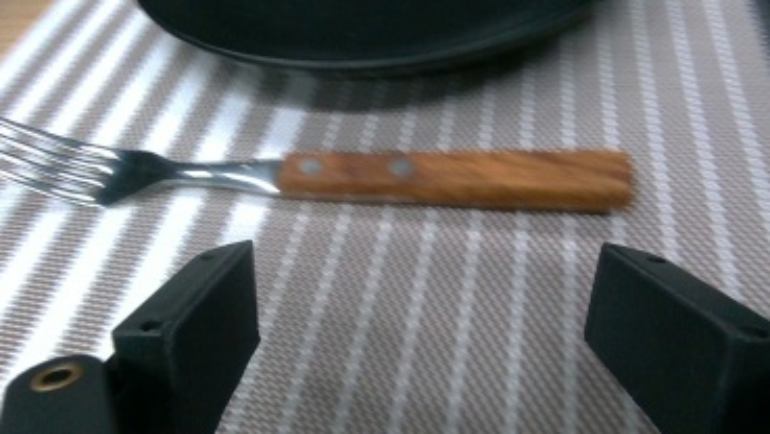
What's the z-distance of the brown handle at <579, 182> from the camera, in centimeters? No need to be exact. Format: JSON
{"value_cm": 12}
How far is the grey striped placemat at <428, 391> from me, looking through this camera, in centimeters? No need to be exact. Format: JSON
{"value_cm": 11}
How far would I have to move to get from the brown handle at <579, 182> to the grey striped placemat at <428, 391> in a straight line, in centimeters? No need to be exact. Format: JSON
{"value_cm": 7}
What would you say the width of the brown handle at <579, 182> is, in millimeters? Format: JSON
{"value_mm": 15}
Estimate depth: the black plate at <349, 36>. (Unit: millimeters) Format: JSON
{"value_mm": 168}
